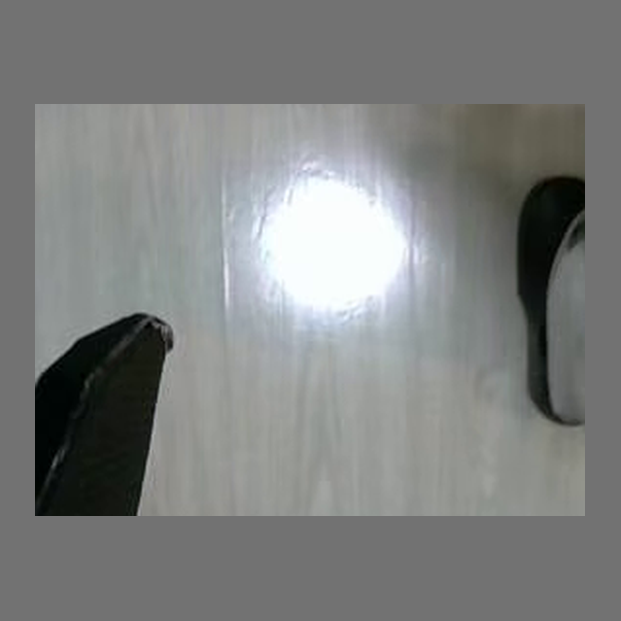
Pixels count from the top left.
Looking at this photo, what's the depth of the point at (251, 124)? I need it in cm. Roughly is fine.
roughly 62 cm
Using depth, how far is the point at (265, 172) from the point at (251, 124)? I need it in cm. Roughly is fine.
roughly 4 cm
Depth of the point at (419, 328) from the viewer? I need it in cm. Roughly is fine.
roughly 64 cm
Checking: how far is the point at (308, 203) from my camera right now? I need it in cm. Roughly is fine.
roughly 63 cm
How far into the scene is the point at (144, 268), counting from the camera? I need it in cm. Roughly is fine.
roughly 66 cm
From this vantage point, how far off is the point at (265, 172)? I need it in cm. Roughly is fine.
roughly 63 cm
